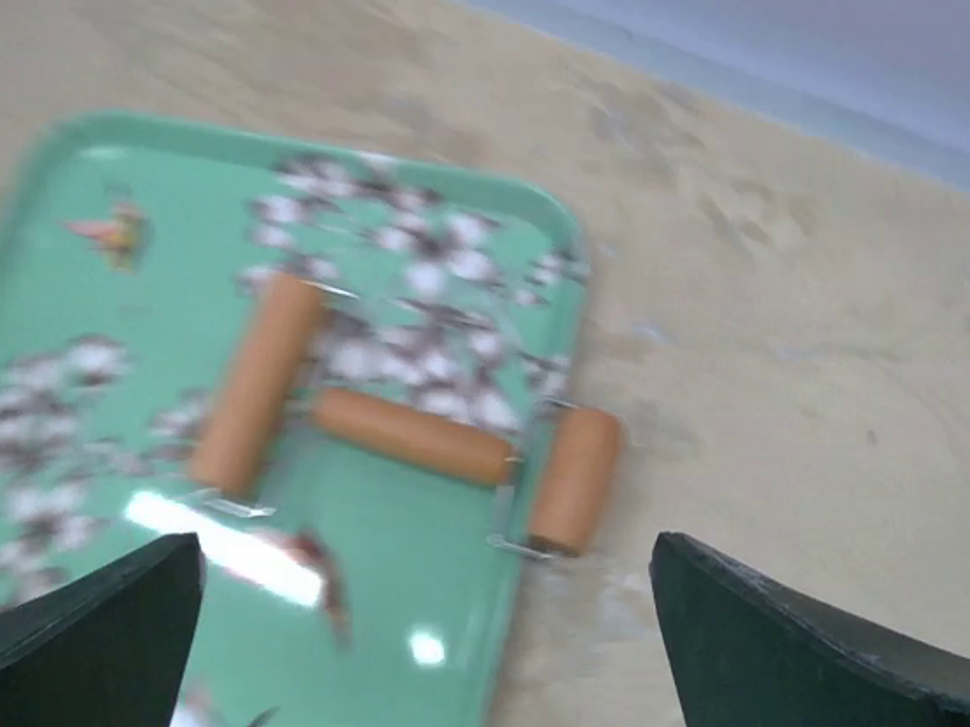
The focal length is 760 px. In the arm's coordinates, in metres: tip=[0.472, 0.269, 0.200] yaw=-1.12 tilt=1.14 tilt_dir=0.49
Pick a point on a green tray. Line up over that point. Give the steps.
Green tray: pixel (34, 484)
Going straight down, the gripper lands at: (471, 625)
Gap right in the picture ≈ -0.210 m
Gap up in the picture ≈ 0.067 m
Picture right, in the arm's axes = (cos(yaw), sin(yaw)) = (cos(-1.12), sin(-1.12)) = (0.436, -0.900)
Picture up, in the arm's axes = (-sin(yaw), cos(yaw)) = (0.900, 0.436)
Move = gap right × picture right + gap up × picture up = -0.210 × (0.436, -0.900) + 0.067 × (0.900, 0.436) = (-0.031, 0.218) m
New position = tip + move = (0.472, 0.269) + (-0.031, 0.218) = (0.441, 0.487) m
Distance to move = √((-0.031)² + 0.218²) = 0.220 m
Lined up already (within 0.02 m)? 0.220 ≥ 0.02, so no
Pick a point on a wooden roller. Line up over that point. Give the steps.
Wooden roller: pixel (245, 416)
Going straight down, the gripper lands at: (471, 625)
Gap right in the picture ≈ -0.097 m
Gap up in the picture ≈ 0.088 m
Picture right, in the arm's axes = (cos(yaw), sin(yaw)) = (cos(-1.12), sin(-1.12)) = (0.436, -0.900)
Picture up, in the arm's axes = (-sin(yaw), cos(yaw)) = (0.900, 0.436)
Move = gap right × picture right + gap up × picture up = -0.097 × (0.436, -0.900) + 0.088 × (0.900, 0.436) = (0.037, 0.126) m
New position = tip + move = (0.472, 0.269) + (0.037, 0.126) = (0.509, 0.395) m
Distance to move = √(0.037² + 0.126²) = 0.131 m
Lined up already (within 0.02 m)? 0.131 ≥ 0.02, so no
